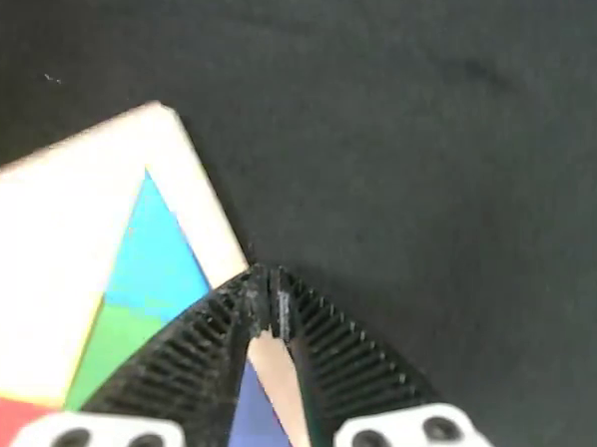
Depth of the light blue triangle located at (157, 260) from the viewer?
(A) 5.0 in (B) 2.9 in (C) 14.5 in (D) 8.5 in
(A) 5.0 in
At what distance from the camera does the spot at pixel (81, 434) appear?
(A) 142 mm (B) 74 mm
(B) 74 mm
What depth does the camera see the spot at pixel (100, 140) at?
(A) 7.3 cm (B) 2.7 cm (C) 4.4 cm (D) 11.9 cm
(D) 11.9 cm
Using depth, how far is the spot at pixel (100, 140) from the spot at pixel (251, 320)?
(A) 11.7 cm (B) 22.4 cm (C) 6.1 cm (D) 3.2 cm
(C) 6.1 cm
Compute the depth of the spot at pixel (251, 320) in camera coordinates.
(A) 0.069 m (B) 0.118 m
(B) 0.118 m
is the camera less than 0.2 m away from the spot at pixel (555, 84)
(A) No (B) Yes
(B) Yes
